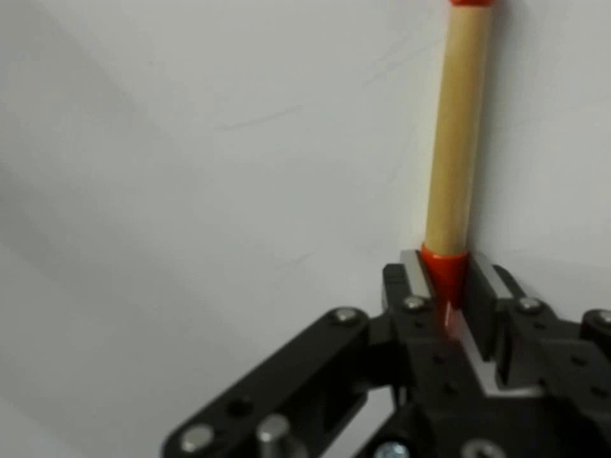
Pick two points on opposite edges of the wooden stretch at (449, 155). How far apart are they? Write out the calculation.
Physical size ≈ 1.4 cm
Edges: (432, 154), (477, 158)
Apparent size = √((477 - 432)² + (158 - 154)²) = 45 px
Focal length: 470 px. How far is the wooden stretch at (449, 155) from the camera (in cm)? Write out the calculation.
Depth = focal length · physical size / apparent size = 470 · 1.4 / 45 = 14.6 cm
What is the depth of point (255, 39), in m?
0.14
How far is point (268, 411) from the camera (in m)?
0.09
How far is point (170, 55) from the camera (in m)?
0.15
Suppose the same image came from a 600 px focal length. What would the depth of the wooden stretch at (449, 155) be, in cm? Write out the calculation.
Depth = focal length · physical size / apparent size = 600 · 1.4 / 45 = 18.7 cm
